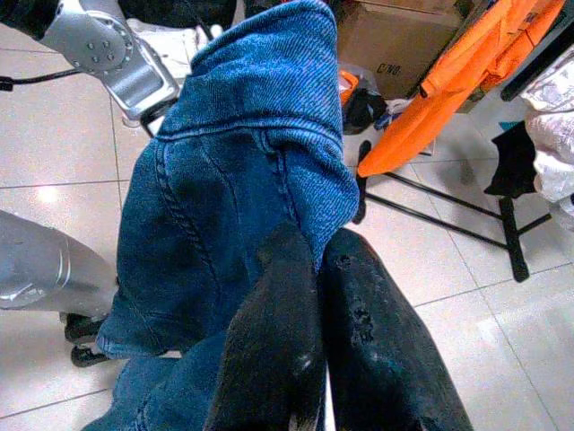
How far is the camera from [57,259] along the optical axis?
0.420m

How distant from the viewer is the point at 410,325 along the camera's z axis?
0.063m

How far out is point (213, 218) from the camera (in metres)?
0.142

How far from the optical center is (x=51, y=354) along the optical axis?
32.33 inches

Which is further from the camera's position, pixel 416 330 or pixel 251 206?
pixel 251 206

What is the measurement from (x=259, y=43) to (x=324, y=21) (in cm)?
2.0

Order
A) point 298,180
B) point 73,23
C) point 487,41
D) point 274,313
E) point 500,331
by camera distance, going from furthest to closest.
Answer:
point 500,331
point 487,41
point 73,23
point 298,180
point 274,313

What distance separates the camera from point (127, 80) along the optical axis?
1.084 ft

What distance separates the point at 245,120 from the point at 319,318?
2.63 inches

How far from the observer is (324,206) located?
92 mm

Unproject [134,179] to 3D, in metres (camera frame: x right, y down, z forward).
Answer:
(-0.066, -0.014, 0.158)

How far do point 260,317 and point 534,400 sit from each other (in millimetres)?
1322

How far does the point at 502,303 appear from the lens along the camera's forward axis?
3.897 ft

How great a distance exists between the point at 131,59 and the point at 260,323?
1.076 ft

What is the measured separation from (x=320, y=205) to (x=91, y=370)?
3.049 ft

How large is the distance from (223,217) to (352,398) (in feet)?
0.296

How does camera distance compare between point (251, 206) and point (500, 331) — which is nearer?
point (251, 206)

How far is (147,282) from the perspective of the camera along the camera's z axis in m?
0.194

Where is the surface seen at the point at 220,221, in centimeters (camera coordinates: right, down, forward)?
(-2.5, 0.4, 14.1)

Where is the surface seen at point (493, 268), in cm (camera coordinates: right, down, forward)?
(71.8, 19.7, 125.6)

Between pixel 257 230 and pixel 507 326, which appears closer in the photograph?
pixel 257 230

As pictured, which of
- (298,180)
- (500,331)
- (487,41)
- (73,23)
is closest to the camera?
(298,180)

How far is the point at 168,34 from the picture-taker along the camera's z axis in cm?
121.5
